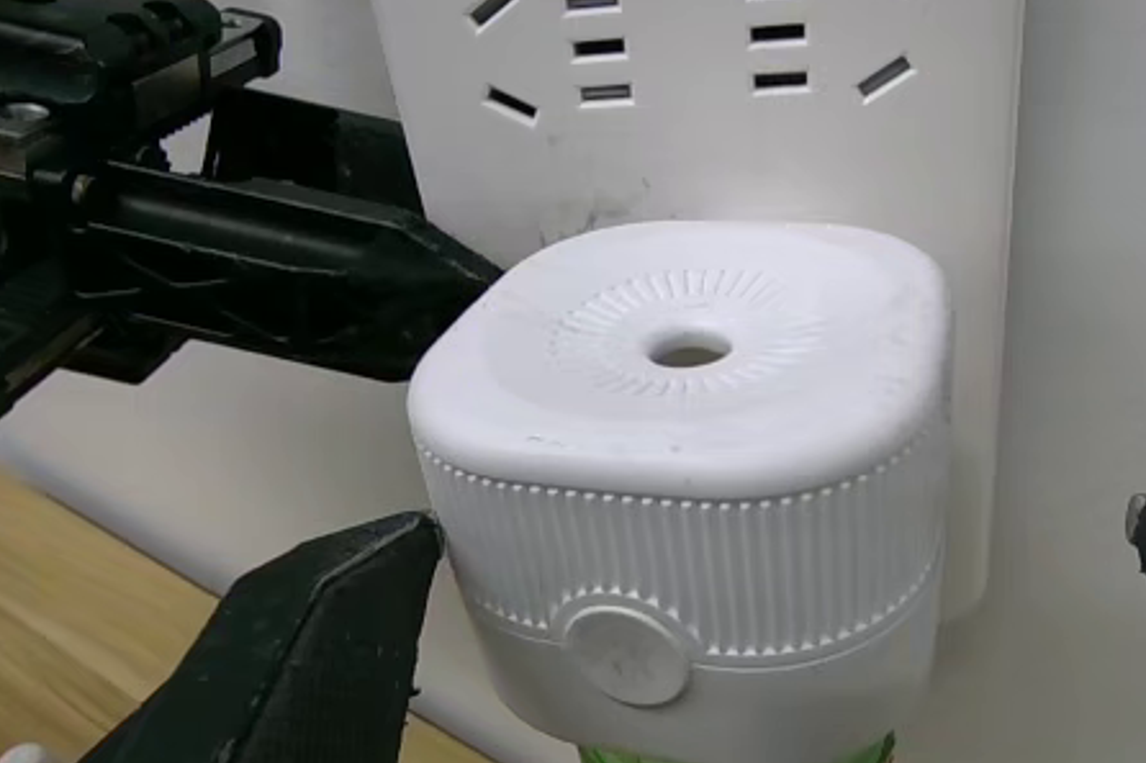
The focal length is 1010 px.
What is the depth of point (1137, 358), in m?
0.18
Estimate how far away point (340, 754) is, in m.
0.08
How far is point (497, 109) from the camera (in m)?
0.14
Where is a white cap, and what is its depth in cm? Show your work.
Position in the image: (684, 422)
Opposite edges: (430, 488), (941, 501)
Apparent size = √((941 − 430)² + (501 − 488)²) = 511 px
Physical size ≈ 5.1 cm
Distance = focal length × physical size ÷ apparent size = 1010 × 5.1 ÷ 511 = 10.1 cm
